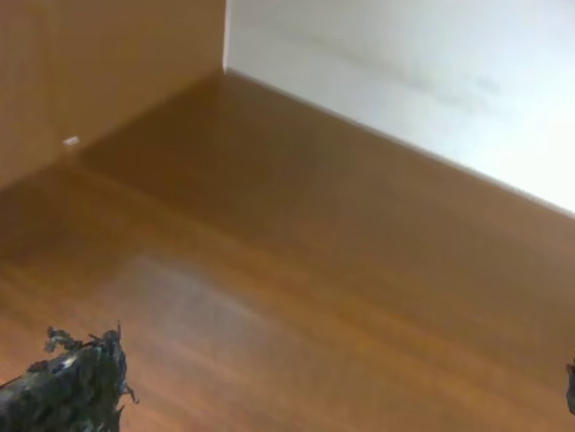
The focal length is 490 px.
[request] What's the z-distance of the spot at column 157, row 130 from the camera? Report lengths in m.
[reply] 0.83 m or so.
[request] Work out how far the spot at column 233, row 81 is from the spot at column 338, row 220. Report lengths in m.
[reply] I'd say 0.43 m.
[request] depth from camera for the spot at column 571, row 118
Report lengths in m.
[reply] The spot at column 571, row 118 sits about 0.76 m away.
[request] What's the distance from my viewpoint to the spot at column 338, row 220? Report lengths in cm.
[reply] The depth is 73 cm.
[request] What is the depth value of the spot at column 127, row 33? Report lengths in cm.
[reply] 75 cm from the camera.
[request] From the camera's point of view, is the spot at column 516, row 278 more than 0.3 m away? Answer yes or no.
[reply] yes
